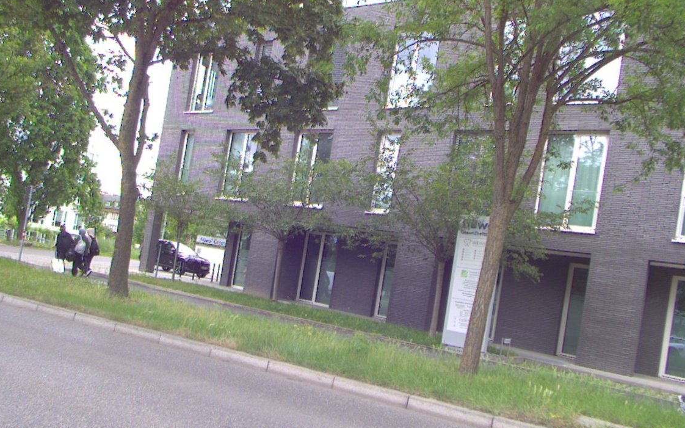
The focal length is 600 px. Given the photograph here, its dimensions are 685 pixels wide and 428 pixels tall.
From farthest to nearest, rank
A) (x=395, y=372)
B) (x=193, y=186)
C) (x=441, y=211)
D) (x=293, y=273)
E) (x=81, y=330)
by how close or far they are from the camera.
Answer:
(x=293, y=273) → (x=193, y=186) → (x=441, y=211) → (x=81, y=330) → (x=395, y=372)

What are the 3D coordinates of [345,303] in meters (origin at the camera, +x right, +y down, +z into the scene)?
(0.09, 3.14, 21.90)

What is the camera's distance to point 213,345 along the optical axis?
8543 mm

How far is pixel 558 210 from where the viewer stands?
17564mm

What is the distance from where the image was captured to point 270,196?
56.1 ft

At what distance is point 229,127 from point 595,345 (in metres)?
15.4

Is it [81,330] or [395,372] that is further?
[81,330]

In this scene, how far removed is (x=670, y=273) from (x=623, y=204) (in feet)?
7.68

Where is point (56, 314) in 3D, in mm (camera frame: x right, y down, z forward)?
(-4940, 1652, 10006)

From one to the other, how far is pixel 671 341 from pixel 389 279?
872cm

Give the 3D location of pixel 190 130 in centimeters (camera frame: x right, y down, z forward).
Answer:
(-651, -341, 2570)

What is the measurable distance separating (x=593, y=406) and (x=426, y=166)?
12.3 meters

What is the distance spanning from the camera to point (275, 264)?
22.1 meters

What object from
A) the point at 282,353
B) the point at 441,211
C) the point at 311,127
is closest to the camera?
the point at 282,353

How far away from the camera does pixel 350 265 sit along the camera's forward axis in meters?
22.1

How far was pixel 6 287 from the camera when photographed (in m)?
11.7

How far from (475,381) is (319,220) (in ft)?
33.2

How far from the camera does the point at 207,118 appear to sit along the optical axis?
82.6 feet

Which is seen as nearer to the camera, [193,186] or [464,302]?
[464,302]

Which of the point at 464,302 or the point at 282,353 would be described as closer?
the point at 282,353

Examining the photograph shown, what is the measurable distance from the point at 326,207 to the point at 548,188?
731 cm

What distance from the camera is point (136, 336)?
357 inches

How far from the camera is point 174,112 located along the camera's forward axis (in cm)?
2638
